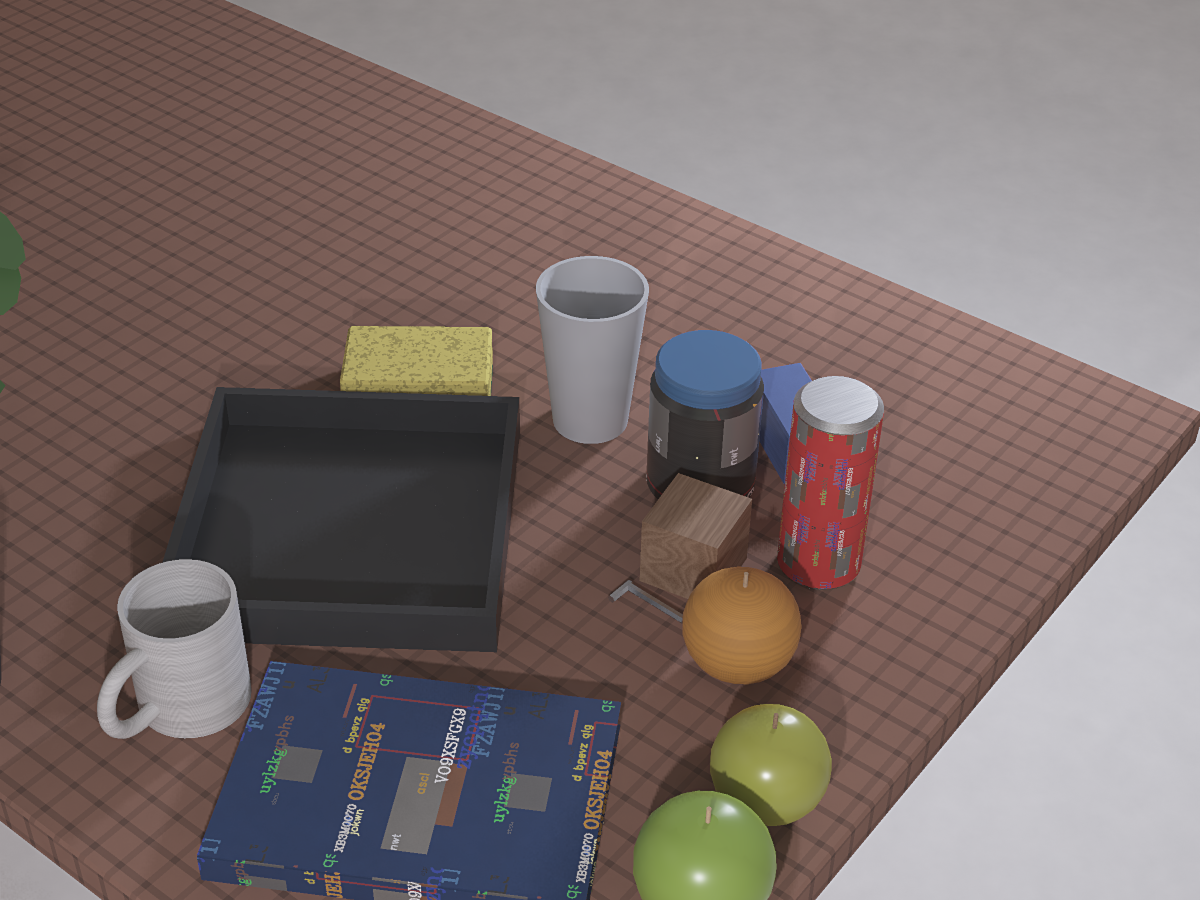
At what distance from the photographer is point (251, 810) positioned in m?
0.989

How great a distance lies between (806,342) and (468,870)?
1.753 feet

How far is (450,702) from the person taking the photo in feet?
3.445

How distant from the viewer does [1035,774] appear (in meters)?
1.883

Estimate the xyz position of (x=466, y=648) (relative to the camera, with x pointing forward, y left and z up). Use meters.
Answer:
(1.107, 0.080, -0.119)

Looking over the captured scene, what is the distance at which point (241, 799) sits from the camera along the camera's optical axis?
3.264 ft

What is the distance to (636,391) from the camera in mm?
1301

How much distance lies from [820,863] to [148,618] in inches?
15.90

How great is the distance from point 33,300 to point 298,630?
1.390 feet

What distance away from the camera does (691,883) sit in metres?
0.915

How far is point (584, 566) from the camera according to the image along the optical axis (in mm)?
1166

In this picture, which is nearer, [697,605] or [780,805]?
[780,805]

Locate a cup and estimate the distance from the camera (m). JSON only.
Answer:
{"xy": [591, 347], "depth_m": 1.193}

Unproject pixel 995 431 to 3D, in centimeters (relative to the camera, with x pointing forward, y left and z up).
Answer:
(127.4, -27.2, 1.3)

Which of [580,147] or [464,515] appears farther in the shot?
[580,147]

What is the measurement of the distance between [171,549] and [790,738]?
402 mm

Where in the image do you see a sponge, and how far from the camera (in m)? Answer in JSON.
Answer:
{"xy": [418, 360], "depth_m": 1.267}

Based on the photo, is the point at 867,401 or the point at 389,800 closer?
the point at 389,800

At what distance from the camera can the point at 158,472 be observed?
1228 mm
